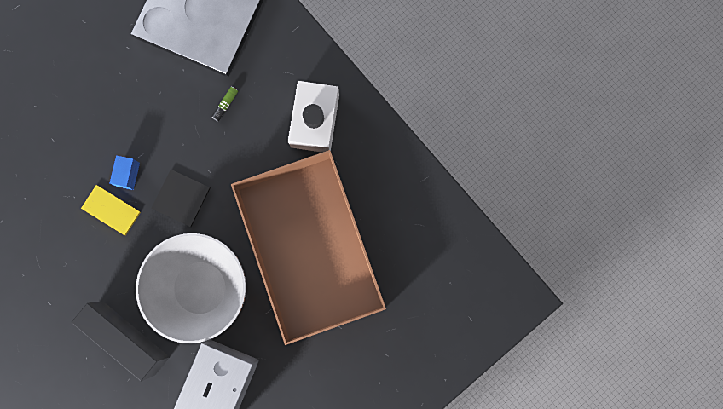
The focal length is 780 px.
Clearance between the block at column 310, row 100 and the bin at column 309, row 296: 4 mm
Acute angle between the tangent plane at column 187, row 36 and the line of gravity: 90 deg
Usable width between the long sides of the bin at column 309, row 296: 115 mm
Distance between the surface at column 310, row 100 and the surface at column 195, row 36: 165 mm
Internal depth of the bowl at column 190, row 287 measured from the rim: 50 mm
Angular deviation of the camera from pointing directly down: 6 deg
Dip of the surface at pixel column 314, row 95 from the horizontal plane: 0 deg
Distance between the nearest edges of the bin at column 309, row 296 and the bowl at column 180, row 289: 17 mm
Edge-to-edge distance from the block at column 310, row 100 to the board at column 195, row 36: 87 mm
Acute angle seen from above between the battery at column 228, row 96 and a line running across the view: 58 deg
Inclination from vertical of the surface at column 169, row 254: 32 deg
